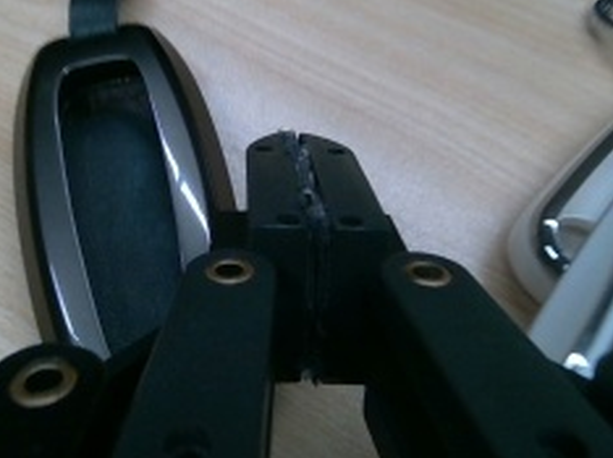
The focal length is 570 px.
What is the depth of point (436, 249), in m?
0.119
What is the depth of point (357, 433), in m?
0.102
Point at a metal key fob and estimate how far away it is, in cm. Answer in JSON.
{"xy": [124, 181], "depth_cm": 11.2}
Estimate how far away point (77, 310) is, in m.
0.099
